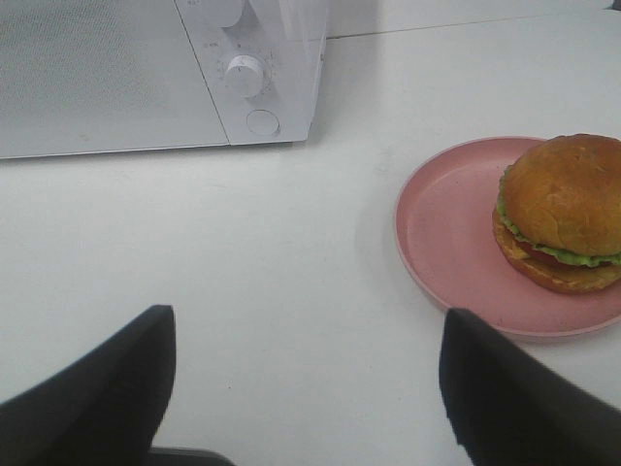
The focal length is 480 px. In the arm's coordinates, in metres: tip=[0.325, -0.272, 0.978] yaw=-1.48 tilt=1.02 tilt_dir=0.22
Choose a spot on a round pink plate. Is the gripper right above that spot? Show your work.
Round pink plate: pixel (456, 234)
Where the gripper would land: below the image
Error right in the image: about 0.085 m
Error up in the image: about 0.194 m
Image right, in the arm's axes = (cos(yaw), sin(yaw)) = (cos(-1.48), sin(-1.48)) = (0.091, -0.996)
Image up, in the arm's axes = (-sin(yaw), cos(yaw)) = (0.996, 0.091)
Move = error right * image right + error up * image up = 0.085 * (0.091, -0.996) + 0.194 * (0.996, 0.091) = (0.201, -0.067) m
Target = tip + move = (0.325, -0.272) + (0.201, -0.067) = (0.526, -0.339) m
Distance to move = sqrt(0.201^2 + (-0.067)^2) = 0.212 m
Lined up (within 0.02 m)? 0.212 >= 0.02, so no
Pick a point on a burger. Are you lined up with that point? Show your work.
Burger: pixel (563, 213)
Where the gripper would land: below the image
Error right in the image: about 0.146 m
Error up in the image: about 0.153 m
Image right, in the arm's axes = (cos(yaw), sin(yaw)) = (cos(-1.48), sin(-1.48)) = (0.091, -0.996)
Image up, in the arm's axes = (-sin(yaw), cos(yaw)) = (0.996, 0.091)
Move = error right * image right + error up * image up = 0.146 * (0.091, -0.996) + 0.153 * (0.996, 0.091) = (0.166, -0.131) m
Target = tip + move = (0.325, -0.272) + (0.166, -0.131) = (0.491, -0.403) m
Distance to move = sqrt(0.166^2 + (-0.131)^2) = 0.211 m
Lined up (within 0.02 m)? 0.211 >= 0.02, so no
